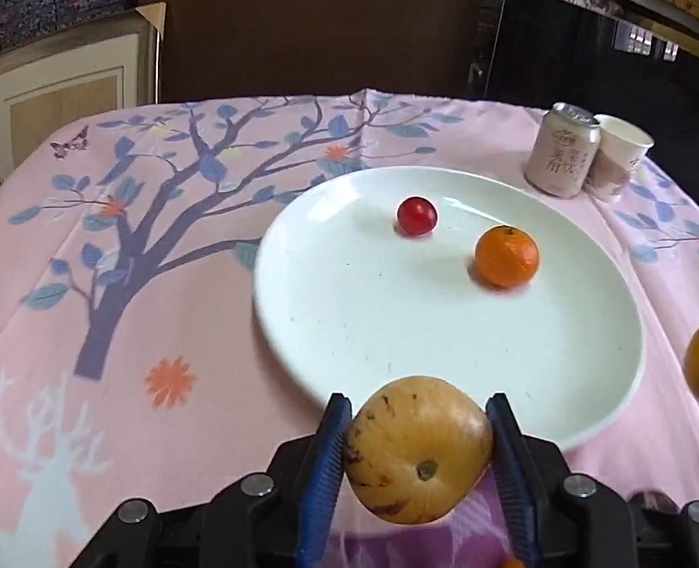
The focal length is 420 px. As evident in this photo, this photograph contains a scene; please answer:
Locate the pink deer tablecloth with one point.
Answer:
[12, 330]

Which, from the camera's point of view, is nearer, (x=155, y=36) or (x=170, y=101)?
(x=155, y=36)

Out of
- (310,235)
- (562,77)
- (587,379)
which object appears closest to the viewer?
(587,379)

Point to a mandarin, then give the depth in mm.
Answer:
(506,257), 268 mm

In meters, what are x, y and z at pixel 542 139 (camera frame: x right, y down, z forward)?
(0.194, -0.152, 0.386)

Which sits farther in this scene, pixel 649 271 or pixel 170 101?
pixel 170 101

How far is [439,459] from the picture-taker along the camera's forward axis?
0.302 ft

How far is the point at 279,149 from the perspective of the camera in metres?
0.418

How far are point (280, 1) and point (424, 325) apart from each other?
3.234 ft

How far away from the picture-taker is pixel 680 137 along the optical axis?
1.023 metres

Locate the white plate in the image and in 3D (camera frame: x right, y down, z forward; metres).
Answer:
[355,316], at (0.003, 0.020, 0.261)

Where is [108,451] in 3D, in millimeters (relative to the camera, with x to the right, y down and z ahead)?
(-137, 88, 193)

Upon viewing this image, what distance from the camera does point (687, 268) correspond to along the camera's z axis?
322 millimetres

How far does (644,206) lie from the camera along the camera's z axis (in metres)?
0.400

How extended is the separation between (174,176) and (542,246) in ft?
1.110

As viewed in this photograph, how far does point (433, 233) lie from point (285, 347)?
0.171 m

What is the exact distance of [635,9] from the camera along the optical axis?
0.917 m

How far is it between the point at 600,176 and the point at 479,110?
0.711 feet

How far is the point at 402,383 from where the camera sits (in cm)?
10.8

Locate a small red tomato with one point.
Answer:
(417,216)

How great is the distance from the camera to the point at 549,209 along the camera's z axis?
0.323 m
